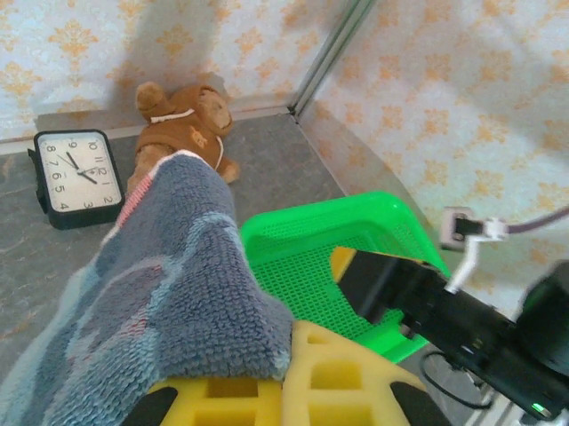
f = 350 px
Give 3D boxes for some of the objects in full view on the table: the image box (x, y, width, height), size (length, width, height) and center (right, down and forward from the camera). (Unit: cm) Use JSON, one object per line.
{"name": "black square clock", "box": [28, 130, 96, 100], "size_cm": [15.1, 10.4, 4.0], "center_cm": [-30.4, -4.9, 50.6]}
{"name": "brown teddy bear", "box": [127, 82, 113, 112], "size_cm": [21.3, 15.0, 12.9], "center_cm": [-17.5, -11.4, 56.1]}

